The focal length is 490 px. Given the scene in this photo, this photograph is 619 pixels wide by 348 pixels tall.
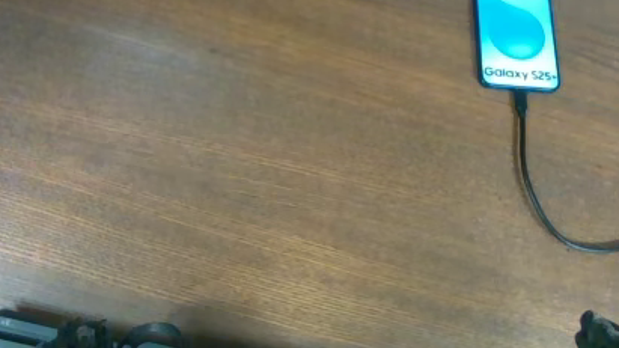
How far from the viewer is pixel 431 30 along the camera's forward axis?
43.8cm

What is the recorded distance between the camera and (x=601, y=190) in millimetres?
408

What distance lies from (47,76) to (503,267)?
1.289 feet

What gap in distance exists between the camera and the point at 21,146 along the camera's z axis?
0.38 m

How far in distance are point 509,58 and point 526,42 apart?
24 mm

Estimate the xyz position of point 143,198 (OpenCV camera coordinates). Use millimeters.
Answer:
(-123, 18, 379)

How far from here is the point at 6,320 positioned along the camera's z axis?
334 millimetres

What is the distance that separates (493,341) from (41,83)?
15.93 inches

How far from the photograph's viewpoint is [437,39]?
436mm

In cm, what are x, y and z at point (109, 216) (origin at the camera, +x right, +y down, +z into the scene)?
(-14.7, 3.1, 37.4)

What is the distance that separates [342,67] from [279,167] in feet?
0.35

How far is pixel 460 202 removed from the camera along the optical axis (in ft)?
1.30

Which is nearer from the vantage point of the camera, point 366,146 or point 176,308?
point 176,308

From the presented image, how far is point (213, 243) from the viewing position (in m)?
0.37

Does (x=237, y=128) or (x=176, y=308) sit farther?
(x=237, y=128)

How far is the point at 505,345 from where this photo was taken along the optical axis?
367 millimetres
